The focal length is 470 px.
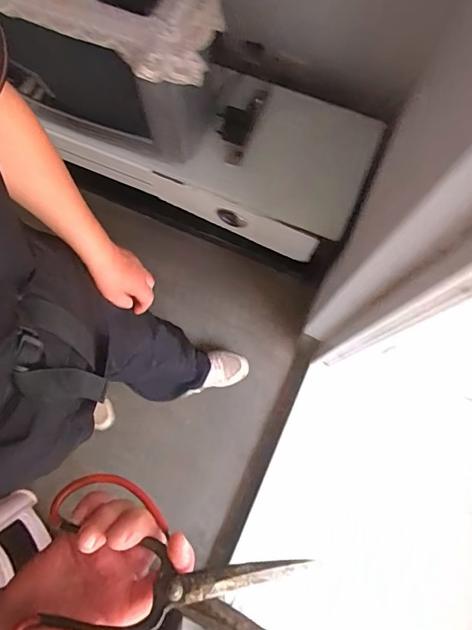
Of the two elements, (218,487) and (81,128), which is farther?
(218,487)

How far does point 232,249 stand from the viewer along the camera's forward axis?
1.429m

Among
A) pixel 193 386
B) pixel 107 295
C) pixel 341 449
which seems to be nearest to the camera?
pixel 107 295

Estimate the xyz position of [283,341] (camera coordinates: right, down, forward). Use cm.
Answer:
(13.8, 7.6, 141.6)

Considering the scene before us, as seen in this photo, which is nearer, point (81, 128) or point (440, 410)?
point (81, 128)

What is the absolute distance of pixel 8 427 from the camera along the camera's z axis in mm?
418

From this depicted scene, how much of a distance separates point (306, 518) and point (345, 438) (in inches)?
9.59

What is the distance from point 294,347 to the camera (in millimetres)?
1409

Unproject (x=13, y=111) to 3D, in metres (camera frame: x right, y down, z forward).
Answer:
(-0.203, -0.186, 0.401)

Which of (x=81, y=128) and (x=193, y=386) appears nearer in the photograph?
(x=81, y=128)

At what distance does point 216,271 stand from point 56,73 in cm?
69.7

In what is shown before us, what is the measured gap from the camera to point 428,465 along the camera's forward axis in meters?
1.420

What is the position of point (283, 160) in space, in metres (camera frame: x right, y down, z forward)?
(0.117, -0.387, 1.151)

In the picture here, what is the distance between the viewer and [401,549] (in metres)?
1.382

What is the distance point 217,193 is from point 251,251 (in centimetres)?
30.2

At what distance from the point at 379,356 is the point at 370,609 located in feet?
2.224

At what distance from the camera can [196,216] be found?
1.312 meters

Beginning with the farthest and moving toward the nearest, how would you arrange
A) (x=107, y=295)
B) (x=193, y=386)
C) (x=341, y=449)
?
(x=341, y=449) > (x=193, y=386) > (x=107, y=295)

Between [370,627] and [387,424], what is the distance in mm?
530

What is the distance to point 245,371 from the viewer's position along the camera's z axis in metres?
1.358

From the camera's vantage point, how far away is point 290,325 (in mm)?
1411

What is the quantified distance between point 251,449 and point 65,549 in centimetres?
104.3

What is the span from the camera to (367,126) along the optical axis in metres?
1.179
